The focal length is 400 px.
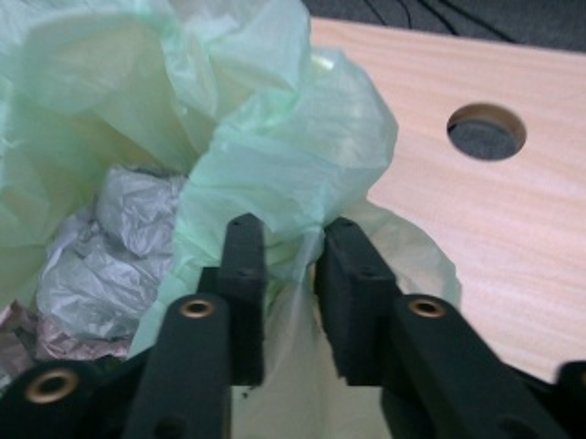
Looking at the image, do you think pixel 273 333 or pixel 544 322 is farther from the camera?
pixel 544 322

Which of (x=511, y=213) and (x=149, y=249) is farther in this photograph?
(x=511, y=213)

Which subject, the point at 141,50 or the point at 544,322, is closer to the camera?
the point at 141,50

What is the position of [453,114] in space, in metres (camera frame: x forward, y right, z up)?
(0.296, 0.114, 0.075)

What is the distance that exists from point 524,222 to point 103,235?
0.240m

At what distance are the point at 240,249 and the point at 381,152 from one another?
0.046 meters

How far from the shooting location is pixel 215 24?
0.473 ft

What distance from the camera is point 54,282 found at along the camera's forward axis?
0.142m

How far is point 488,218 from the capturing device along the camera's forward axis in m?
0.259

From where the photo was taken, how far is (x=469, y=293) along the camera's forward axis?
0.786 feet

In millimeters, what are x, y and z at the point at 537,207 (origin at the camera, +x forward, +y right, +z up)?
(259, 150, 7)

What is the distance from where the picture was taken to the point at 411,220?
0.263m

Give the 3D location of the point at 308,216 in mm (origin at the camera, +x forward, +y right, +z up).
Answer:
(96, 3, 1)

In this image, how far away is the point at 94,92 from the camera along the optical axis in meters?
0.172

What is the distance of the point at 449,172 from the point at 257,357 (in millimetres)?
234

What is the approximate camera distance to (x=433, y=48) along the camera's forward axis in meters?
0.324

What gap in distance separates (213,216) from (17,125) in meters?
0.130

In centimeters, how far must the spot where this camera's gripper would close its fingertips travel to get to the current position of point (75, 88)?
12.9

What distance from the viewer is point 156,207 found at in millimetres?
160

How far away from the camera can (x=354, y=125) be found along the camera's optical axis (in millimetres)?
105

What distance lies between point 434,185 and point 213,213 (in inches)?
8.07

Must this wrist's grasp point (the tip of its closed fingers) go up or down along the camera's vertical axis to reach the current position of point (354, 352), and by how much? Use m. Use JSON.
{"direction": "down", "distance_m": 0.019}

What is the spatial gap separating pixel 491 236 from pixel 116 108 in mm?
224

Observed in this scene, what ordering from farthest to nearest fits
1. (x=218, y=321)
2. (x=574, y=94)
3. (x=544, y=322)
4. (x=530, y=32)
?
(x=530, y=32) > (x=574, y=94) > (x=544, y=322) > (x=218, y=321)

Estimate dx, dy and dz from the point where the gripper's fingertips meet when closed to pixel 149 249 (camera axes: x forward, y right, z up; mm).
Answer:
(40, -55, -5)

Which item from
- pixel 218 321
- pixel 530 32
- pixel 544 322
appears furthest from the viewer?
pixel 530 32

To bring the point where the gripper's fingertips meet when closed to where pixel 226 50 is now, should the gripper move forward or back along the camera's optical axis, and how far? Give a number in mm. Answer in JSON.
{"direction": "forward", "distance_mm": 25}
